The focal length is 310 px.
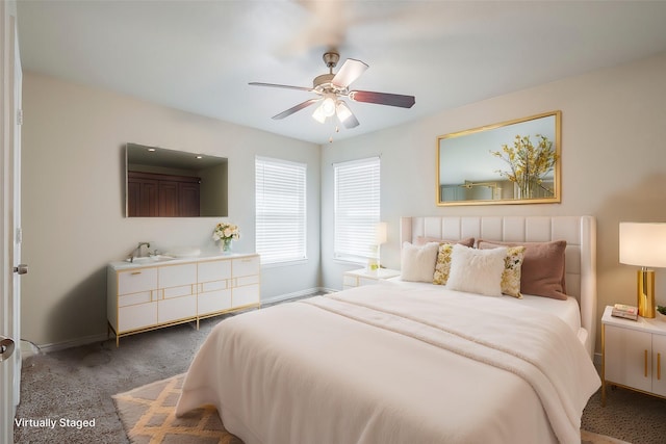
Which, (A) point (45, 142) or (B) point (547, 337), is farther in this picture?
(A) point (45, 142)

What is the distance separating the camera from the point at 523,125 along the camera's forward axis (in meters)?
3.03

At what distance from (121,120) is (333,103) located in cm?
240

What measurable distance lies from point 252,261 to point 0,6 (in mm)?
3204

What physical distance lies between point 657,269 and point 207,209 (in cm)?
442

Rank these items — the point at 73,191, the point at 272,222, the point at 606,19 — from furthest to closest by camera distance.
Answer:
the point at 272,222 → the point at 73,191 → the point at 606,19

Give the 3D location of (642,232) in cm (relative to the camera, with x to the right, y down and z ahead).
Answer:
(210, 7, 211)

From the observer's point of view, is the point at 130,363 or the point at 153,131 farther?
the point at 153,131

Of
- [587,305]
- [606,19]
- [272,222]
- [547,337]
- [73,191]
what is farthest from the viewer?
[272,222]

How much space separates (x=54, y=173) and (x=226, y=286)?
1.95 meters

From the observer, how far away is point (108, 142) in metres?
3.18

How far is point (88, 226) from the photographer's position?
307cm

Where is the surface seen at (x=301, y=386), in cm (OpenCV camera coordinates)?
(-14, 71, 134)

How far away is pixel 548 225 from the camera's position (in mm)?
2826

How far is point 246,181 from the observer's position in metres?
4.26

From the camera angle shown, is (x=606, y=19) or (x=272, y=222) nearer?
(x=606, y=19)

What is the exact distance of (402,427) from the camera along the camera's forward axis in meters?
1.03

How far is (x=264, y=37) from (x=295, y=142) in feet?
8.62

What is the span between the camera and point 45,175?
2828mm

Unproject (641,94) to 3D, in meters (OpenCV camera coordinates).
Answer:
(2.44, -1.01, 2.45)

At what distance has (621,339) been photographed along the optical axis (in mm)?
2131

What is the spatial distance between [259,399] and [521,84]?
335 centimetres

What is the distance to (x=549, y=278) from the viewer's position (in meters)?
2.56
